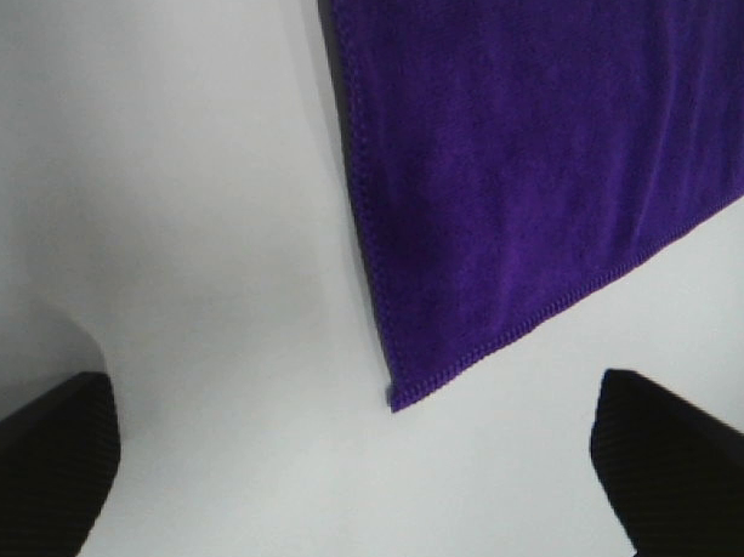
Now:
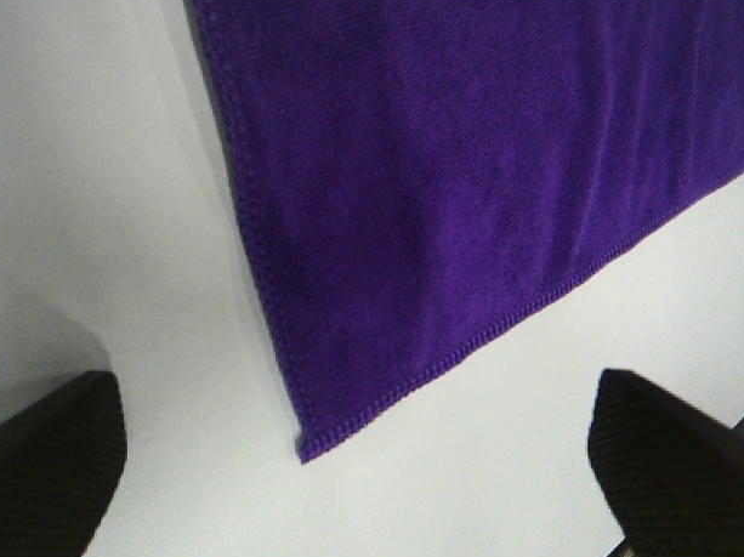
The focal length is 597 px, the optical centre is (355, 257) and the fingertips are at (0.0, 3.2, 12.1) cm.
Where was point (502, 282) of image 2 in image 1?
[570, 258]
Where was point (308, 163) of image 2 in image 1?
[409, 134]
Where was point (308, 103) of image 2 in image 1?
[412, 80]
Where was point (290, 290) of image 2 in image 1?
[390, 250]
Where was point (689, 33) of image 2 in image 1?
out of view
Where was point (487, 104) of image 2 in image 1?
[563, 88]
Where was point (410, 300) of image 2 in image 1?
[491, 267]
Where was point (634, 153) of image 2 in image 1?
[692, 142]
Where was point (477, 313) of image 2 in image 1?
[547, 286]
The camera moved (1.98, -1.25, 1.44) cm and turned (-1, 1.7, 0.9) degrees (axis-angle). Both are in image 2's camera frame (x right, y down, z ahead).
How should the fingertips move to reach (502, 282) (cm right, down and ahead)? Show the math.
Match in image 1: (570, 258)
Lens distortion: small
Without the rotation = (570, 258) rotated by (1, -1.7, -0.9) degrees = (550, 244)
Shift in x = 550 - 502 = 48 px
Pixels from centre = 550 - 355 = 195 px
Depth = (focal length · move right - pixels from centre · move ahead) / shift = (597 · 1.98 - 195 · 1.44) / 48 = (1182.06 - 280.8) / 48 = 901.26 / 48 = 18.8 cm
Right of the camera = (x - centre x) · depth / focal length = (502 - 355) · 18.8 / 597 = 4.6 cm
Down from the camera = (y - centre y) · depth / focal length = (282 - 257) · 18.8 / 597 = 0.8 cm
Offset = (right, down, depth) - fingertips = (4.6, 0.8, 18.8) - (0.0, 3.2, 12.1) = (4.6, -2.4, 6.7) cm
Between the fingers? no
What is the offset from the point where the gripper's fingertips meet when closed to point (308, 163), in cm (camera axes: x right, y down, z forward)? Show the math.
Match in image 1: (409, 134)
Lens distortion: small
Without the rotation = (409, 134) rotated by (1, -1.7, -0.9) degrees = (389, 123)
Shift in x = 389 - 308 = 81 px
Pixels from centre = 389 - 355 = 34 px
Depth = (focal length · move right - pixels from centre · move ahead) / shift = (597 · 1.98 - 34 · 1.44) / 81 = (1182.06 - 48.96) / 81 = 1133.1 / 81 = 14.0 cm
Right of the camera = (x - centre x) · depth / focal length = (308 - 355) · 14.0 / 597 = -1.1 cm
Down from the camera = (y - centre y) · depth / focal length = (163 - 257) · 14.0 / 597 = -2.2 cm
Offset = (right, down, depth) - fingertips = (-1.1, -2.2, 14.0) - (0.0, 3.2, 12.1) = (-1.1, -5.4, 1.9) cm
Between the fingers? no
